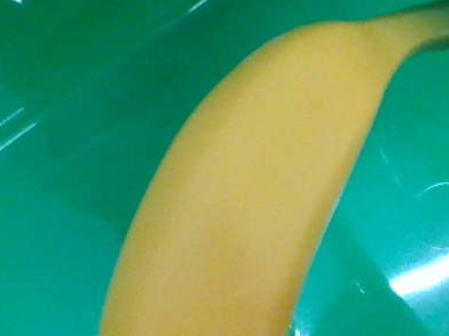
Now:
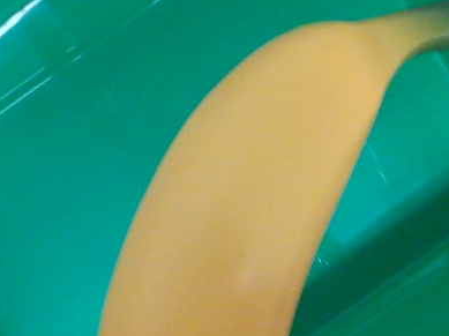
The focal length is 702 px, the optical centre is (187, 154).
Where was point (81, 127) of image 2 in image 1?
[80, 212]
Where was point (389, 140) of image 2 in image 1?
out of view
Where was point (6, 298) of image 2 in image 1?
out of view
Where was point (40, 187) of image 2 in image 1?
[10, 314]
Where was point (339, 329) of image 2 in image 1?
out of view
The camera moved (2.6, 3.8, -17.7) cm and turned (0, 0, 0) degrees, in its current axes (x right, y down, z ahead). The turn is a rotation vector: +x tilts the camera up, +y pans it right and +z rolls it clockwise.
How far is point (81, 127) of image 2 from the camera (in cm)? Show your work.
Match in image 1: (80, 212)
Lens distortion: small
Without the rotation = (80, 212) rotated by (0, 0, 0) degrees = (80, 212)
Disparity in y = 212 − 127 = 85 px
Pixels from centre = 212 − 154 = 58 px
Depth = (focal length × move down − pixels from centre × move ahead) ÷ disparity = (702 × 3.8 − 58 × (-17.7)) ÷ 85 = (2667.6 − (-1026.6)) ÷ 85 = 3694.2 ÷ 85 = 43.5 cm
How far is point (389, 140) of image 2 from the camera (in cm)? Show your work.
Match in image 1: out of view, so can't triangulate
Depth by eye ≈ 44.6 cm
